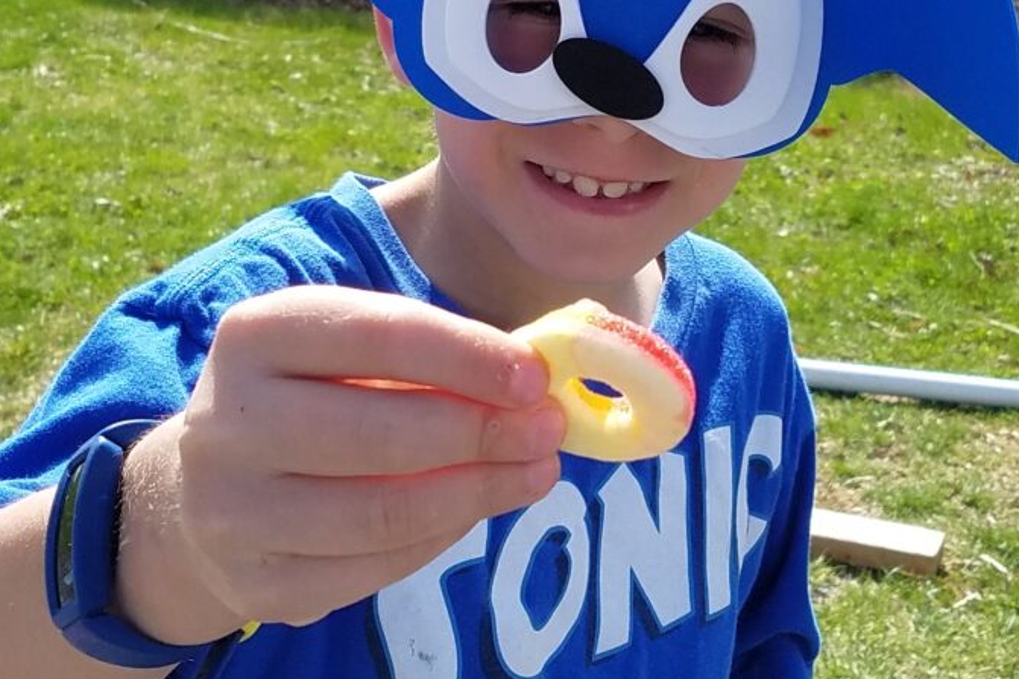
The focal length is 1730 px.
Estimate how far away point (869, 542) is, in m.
3.809
